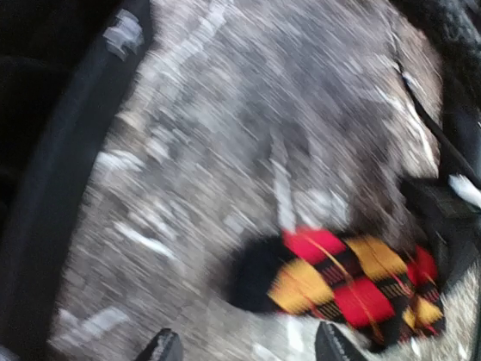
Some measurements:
> In the wrist camera image, what side-to-side and up-down translation aligns the tool tip with the black compartmented case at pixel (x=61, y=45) in cm? Use signs: + is left and up.
(17.0, 11.5)
> remaining TCP advance to the black compartmented case in cm?
18.5
